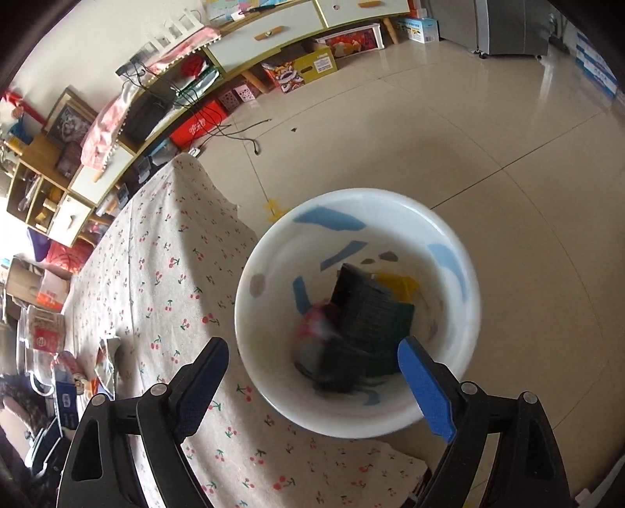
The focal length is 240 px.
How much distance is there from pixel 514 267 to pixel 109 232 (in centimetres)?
80.3

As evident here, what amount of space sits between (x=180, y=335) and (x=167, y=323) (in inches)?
0.93

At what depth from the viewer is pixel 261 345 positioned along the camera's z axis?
0.192 metres

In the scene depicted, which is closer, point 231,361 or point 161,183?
point 231,361

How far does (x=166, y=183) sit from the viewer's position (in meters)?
0.291

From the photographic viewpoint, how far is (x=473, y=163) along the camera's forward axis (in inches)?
18.17

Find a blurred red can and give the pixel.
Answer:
(316,328)

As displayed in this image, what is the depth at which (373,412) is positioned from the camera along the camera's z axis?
0.150 metres

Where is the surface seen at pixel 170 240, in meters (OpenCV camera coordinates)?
(-0.165, -0.040, 0.241)

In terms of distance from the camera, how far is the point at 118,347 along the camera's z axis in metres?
0.223

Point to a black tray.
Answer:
(371, 313)

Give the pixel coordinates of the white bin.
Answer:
[250, 289]

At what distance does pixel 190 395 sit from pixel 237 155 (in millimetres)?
852

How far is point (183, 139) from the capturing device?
0.882m

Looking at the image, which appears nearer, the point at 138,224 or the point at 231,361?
the point at 231,361

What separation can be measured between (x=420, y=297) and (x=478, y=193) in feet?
1.202

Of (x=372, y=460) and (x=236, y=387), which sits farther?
(x=372, y=460)

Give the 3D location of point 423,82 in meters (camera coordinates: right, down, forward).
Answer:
(0.400, -0.708, 0.602)

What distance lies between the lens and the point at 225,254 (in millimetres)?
300

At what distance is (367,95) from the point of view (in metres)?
0.650
